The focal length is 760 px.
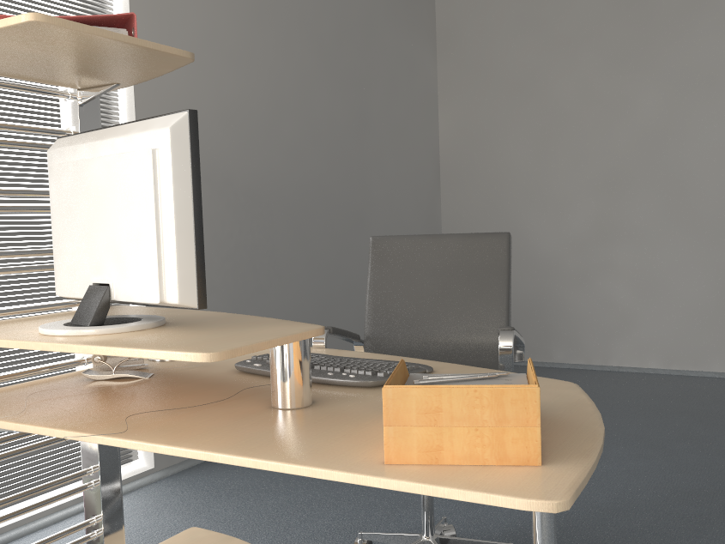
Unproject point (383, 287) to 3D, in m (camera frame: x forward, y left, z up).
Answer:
(2.57, -0.07, -0.05)

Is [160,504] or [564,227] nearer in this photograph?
[160,504]

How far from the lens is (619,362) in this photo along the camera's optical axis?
17.6 feet

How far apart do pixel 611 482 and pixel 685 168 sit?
2749mm

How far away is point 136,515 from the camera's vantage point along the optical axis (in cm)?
296

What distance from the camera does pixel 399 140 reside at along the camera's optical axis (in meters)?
5.37

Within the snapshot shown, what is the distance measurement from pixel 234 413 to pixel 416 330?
1.12m

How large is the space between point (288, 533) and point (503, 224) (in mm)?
3529

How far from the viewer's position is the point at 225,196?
3.79 metres

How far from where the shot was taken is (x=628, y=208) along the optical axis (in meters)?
5.25

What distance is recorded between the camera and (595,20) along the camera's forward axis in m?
5.28

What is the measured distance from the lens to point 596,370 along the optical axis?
5397mm

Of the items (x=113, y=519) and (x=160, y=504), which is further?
(x=160, y=504)

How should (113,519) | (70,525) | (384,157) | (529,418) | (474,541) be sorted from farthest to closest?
(384,157) → (70,525) → (474,541) → (113,519) → (529,418)

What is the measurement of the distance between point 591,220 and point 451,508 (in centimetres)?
309

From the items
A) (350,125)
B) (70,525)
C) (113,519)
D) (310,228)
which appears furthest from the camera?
(350,125)

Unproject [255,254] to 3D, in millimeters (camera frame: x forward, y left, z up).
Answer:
(3987, 558, 92)

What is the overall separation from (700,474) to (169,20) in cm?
304

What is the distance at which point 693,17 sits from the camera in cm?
495

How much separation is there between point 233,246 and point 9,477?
4.86ft

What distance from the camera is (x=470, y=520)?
2755 mm

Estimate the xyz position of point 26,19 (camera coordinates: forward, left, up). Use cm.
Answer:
(136, 59, 44)
